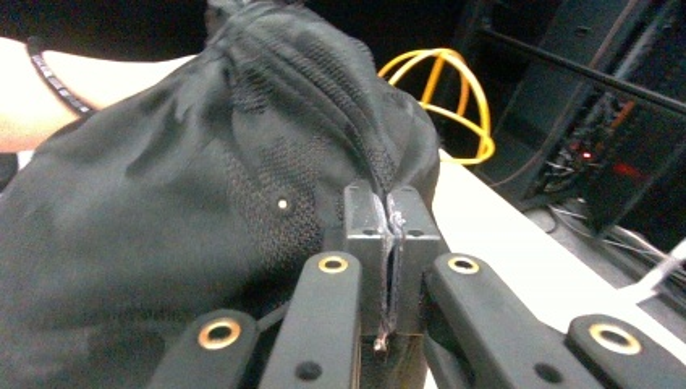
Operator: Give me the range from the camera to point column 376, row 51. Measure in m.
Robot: 1.347 meters
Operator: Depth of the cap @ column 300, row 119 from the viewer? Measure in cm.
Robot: 13.5 centimeters
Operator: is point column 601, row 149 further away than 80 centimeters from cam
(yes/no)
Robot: yes
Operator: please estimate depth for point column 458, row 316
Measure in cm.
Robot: 6.1 centimeters
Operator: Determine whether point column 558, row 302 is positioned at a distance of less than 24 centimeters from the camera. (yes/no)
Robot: no
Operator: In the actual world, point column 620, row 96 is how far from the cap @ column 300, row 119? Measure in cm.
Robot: 124.5 centimeters
